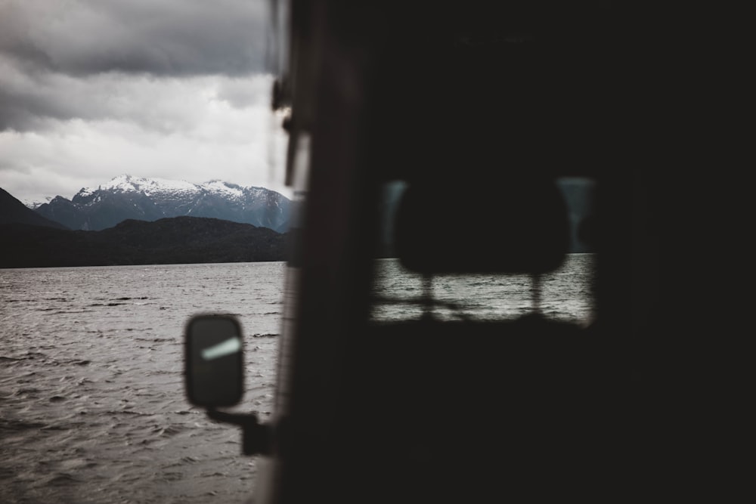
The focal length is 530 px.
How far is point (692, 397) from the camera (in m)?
1.25
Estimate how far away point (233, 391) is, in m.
1.50
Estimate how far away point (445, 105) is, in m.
1.82
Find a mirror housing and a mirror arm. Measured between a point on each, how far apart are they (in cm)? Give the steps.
Mirror housing: pixel (213, 360), depth ≈ 152.0 cm
Mirror arm: pixel (249, 431), depth ≈ 156.1 cm
Difference across the image ≈ 23.5 cm
Depth difference = 156.1 − 152.0 = 4.1 cm
Distance = √(difference across the image² + depth difference²) = √(23.5² + 4.1²) = 23.9 cm
